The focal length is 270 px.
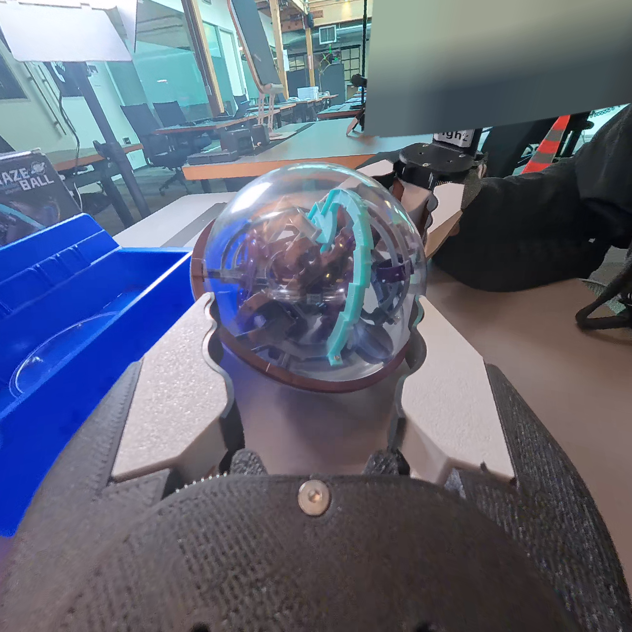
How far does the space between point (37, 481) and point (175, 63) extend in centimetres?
678.6

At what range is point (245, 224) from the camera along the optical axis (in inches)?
5.25

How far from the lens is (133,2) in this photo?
1.419 ft

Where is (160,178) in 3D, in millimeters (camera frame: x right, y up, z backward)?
(-2552, 2250, -4351)

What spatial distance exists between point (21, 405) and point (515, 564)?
0.556 ft

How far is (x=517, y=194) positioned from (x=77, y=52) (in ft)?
2.466

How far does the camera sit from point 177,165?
3.492 meters

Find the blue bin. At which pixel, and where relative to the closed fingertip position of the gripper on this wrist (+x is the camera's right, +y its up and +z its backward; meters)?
(78, 301), offset (-0.279, 0.003, -0.160)

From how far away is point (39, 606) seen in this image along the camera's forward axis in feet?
0.134

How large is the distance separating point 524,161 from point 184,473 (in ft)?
12.420

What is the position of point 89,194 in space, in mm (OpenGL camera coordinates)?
(-1633, 874, -1910)

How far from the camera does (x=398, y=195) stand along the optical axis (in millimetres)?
284

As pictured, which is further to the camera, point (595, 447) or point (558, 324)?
point (558, 324)

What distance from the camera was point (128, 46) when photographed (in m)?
0.508

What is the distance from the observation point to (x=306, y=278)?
0.418 ft

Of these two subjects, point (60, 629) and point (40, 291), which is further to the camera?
point (40, 291)

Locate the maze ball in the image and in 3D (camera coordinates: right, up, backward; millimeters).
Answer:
[309, 273], at (-3, 20, -127)

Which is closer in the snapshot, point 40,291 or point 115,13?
point 40,291

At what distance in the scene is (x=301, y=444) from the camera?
18.8cm
